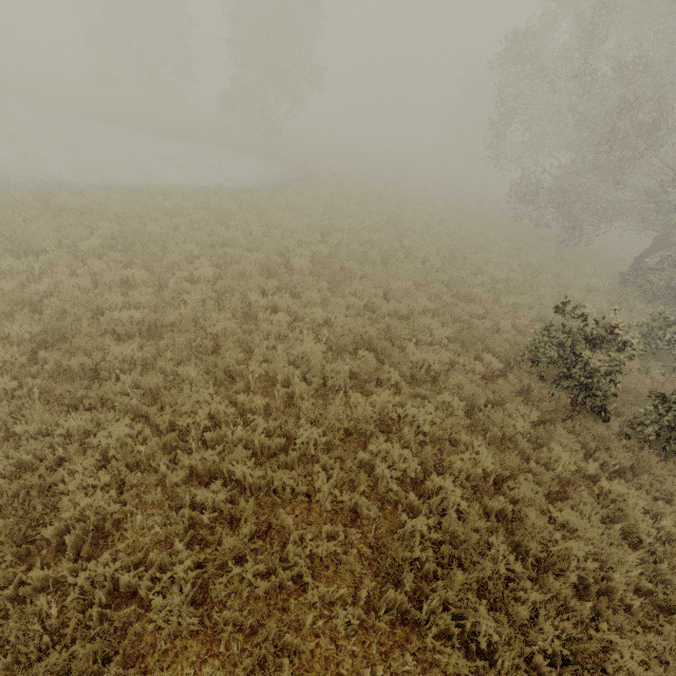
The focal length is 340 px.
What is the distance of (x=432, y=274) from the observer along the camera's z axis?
12266 mm

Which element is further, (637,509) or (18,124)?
(18,124)

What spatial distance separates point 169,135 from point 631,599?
3372 centimetres

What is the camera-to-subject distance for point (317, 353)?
7.08 m

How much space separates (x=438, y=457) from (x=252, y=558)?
3352mm

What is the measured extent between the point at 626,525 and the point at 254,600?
571 cm

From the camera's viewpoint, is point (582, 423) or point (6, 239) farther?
point (6, 239)

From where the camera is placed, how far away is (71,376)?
19.9 feet

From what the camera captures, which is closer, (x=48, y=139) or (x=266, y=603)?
(x=266, y=603)

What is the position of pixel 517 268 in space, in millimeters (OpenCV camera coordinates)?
(8185, -3163, 15453)

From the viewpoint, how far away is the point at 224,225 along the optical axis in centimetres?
1317

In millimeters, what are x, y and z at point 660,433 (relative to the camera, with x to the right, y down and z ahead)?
(6806, 2016, 7129)

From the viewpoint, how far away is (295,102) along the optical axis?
28859 millimetres

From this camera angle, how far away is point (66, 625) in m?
3.51

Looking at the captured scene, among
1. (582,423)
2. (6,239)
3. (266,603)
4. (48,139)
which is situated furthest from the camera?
(48,139)

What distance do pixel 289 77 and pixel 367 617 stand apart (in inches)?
1307

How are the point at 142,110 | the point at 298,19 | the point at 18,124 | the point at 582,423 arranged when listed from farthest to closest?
the point at 142,110 → the point at 298,19 → the point at 18,124 → the point at 582,423

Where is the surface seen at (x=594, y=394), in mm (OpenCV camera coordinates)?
(5494, 1212, 7250)

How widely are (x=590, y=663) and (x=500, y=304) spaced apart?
9726mm

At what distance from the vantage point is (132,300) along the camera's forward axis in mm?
7758

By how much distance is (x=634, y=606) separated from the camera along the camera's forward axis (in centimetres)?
466

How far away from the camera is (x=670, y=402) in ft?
22.7
